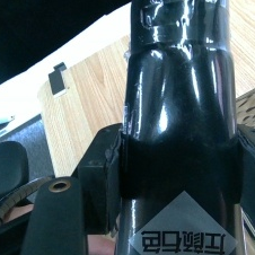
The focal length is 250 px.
Distance from the glossy black bottle seen at x=177, y=101 to the silver diamond-shaped label seen at x=183, y=235? A rough figure will do.
=> about 0.04 m
Range to the glossy black bottle seen at x=177, y=101? A rough figure will do.
=> about 0.08 m
How far is the spot at x=158, y=48 from where the picture was taken? A rough figure will do.
=> about 0.08 m
